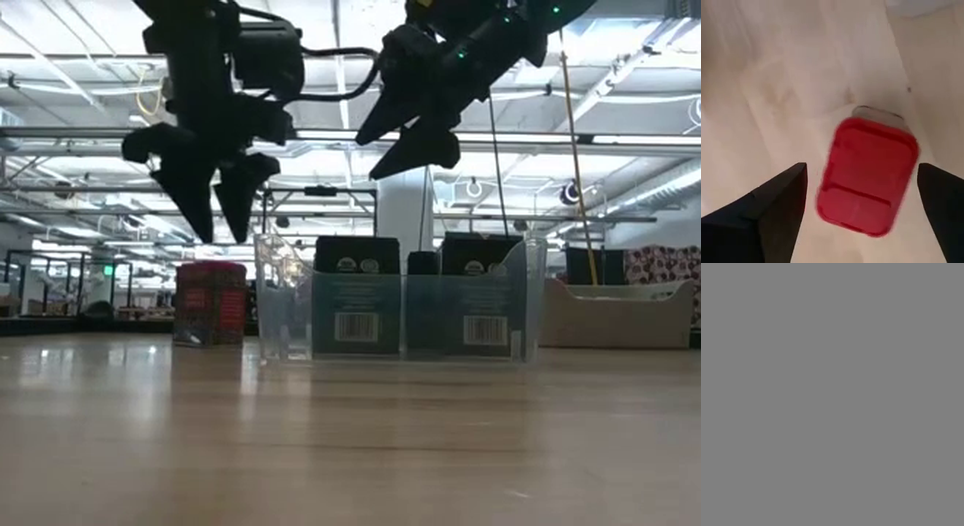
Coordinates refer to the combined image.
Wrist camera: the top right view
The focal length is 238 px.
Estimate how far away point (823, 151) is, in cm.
21.6
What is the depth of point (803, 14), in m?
0.195
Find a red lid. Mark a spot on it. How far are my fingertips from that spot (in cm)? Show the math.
Where the fingertips would meet: at (864, 175), depth ≈ 11.0 cm
Red lid: at (867, 177), depth ≈ 13.0 cm
Forward = object depth - fingertip depth = 13.0 - 11.0 = 2.0 cm
Right of the fingertips ≈ 0.3 cm
Down from the fingertips ≈ 0.5 cm
Total distance = √(forward² + right² + down²) = √(2.0² + 0.3² + 0.5²) = 2.1 cm
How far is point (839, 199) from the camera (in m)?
0.134
